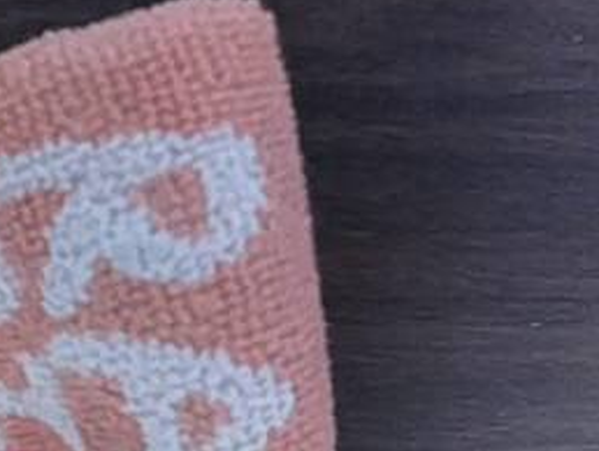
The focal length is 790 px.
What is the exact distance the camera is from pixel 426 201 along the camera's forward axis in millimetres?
148

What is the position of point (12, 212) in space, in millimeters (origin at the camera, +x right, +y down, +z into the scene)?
(-30, -1, 80)

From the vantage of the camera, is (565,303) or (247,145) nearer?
(247,145)

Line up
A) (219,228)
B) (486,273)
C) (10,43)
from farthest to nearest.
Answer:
1. (486,273)
2. (10,43)
3. (219,228)

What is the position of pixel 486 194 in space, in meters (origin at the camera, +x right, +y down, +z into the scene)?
(0.036, -0.006, 0.151)

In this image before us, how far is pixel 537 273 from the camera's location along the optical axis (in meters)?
0.154

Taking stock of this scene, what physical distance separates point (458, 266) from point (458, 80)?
36 mm

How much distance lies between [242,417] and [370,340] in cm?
8.0

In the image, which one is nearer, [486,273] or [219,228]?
[219,228]

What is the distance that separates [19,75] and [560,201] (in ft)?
0.370

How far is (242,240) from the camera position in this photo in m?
0.069

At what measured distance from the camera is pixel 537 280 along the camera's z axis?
154 mm

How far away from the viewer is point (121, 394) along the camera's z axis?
7.2 cm

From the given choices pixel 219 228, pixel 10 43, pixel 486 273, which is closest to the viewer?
pixel 219 228

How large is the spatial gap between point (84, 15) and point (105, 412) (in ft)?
0.271

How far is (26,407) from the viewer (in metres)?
0.092

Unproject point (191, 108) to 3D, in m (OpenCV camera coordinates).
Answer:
(-0.010, -0.011, 0.070)

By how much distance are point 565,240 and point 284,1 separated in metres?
0.073

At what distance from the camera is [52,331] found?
0.257 feet

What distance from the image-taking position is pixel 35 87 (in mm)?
77

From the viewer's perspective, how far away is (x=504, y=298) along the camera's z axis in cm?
15.2

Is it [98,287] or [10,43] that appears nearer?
[98,287]

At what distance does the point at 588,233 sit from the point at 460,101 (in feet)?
0.128
